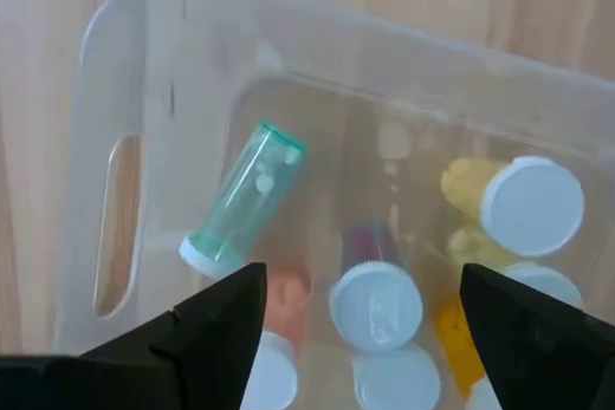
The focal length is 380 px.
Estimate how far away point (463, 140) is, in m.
0.163
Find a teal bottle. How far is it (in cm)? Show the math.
Position in the image: (243, 200)
Edges: (200, 272), (289, 136)
Span in the image = sqrt((289 - 200)^2 + (272 - 136)^2) = 163 px
Physical span ≈ 6.3 cm
Depth = focal length * physical span / span in the image = 380 * 6.3 / 163 = 14.7 cm
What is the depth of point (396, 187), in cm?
16.8
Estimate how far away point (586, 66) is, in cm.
15.5
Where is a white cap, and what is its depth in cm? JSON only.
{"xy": [523, 201], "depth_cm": 10.3}
